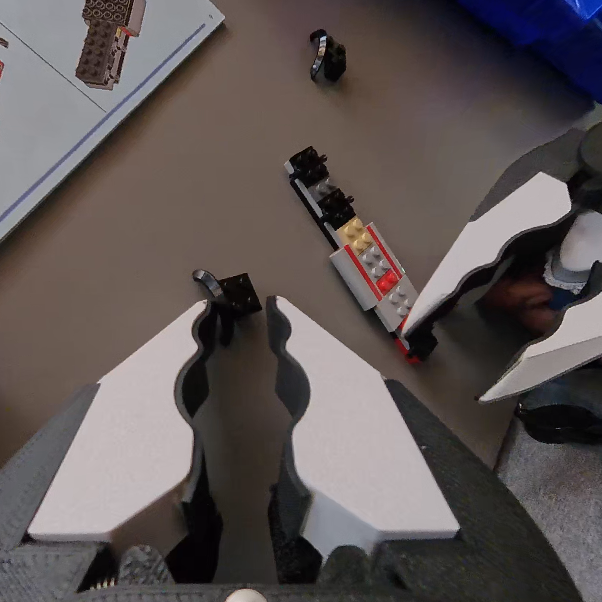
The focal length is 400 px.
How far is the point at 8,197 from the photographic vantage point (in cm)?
11.9

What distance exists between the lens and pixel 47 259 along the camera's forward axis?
0.402ft

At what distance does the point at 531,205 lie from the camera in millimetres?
212

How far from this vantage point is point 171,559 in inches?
4.52

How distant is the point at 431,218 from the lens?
27.7 cm

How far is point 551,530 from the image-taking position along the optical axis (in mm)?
210

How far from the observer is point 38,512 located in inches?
2.25

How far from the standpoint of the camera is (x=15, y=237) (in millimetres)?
119

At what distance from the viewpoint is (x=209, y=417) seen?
13.9 cm
